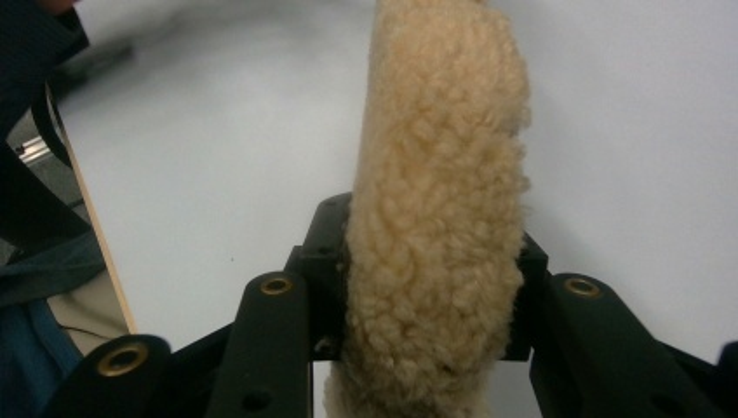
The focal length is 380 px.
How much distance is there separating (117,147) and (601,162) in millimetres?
285

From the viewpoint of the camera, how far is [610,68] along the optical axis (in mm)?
229

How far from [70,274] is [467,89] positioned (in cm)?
30.9

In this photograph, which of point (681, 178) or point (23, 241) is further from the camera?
point (23, 241)

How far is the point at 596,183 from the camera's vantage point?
194mm

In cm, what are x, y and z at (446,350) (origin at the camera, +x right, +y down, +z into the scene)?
(1.4, 2.6, 6.9)

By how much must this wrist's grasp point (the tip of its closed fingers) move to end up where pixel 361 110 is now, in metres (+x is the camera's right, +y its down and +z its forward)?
(-0.013, -0.067, 0.120)

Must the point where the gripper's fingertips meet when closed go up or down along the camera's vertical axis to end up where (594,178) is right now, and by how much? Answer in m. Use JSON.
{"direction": "up", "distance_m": 0.022}

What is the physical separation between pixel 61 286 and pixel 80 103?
0.419 ft

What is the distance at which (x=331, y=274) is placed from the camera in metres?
0.08

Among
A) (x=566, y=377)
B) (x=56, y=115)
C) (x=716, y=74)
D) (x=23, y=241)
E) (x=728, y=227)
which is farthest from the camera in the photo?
(x=23, y=241)

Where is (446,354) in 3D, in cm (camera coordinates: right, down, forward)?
(1.4, 2.6, 6.9)

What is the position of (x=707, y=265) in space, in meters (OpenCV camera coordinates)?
(0.154, 0.026, 0.170)

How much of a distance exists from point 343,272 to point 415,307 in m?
0.02

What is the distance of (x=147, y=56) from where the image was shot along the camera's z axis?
276mm

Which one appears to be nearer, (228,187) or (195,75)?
(228,187)

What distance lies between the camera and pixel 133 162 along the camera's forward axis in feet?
0.76

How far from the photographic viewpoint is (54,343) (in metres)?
0.23

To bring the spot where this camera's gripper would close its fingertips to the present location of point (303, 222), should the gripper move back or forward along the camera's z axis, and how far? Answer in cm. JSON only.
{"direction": "forward", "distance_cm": 8.8}

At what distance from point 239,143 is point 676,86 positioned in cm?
25.9

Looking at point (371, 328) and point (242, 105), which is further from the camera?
point (242, 105)

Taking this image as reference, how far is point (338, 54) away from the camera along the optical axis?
0.26m

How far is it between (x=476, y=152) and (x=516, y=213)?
1.4cm

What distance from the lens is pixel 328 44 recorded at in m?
0.26

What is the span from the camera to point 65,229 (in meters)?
0.43

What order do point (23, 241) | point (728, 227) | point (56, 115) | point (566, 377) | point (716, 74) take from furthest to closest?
point (23, 241) → point (56, 115) → point (716, 74) → point (728, 227) → point (566, 377)

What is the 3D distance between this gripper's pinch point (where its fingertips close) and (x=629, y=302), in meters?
0.12
